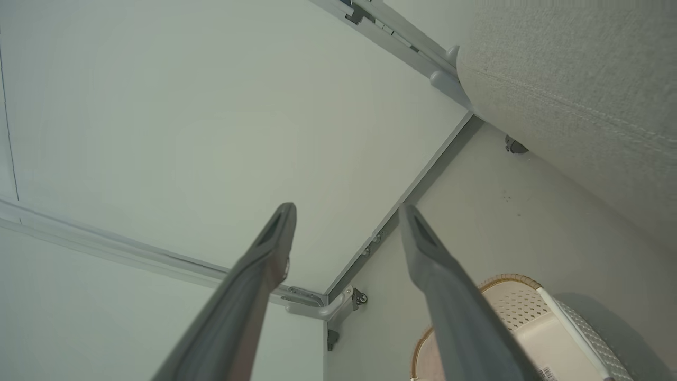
What's the as-the-crow-flies distance from the spot at 216,56 to the spot at 496,346?
a: 35 cm
b: 358 cm
c: 165 cm
d: 76 cm
Answer:
d: 76 cm
is the camera less than 150 cm away from the spot at 348,193
a: Yes
b: No
Answer:
a: Yes
State how much farther from the camera the spot at 216,56 is than the spot at 496,346.
a: 24 cm
b: 37 cm
c: 58 cm
Answer:
c: 58 cm
Based on this photo, what's the distance between the spot at 514,114 and the spot at 348,193?
a: 111 cm
b: 33 cm
c: 206 cm
d: 60 cm
Answer:
d: 60 cm
depth from camera for the spot at 324,86
a: 129 cm
b: 69 cm
Answer:
b: 69 cm
Tell me the distance between the camera and the spot at 596,199.
a: 25 cm
b: 8 cm
c: 45 cm
d: 14 cm
Answer:
c: 45 cm
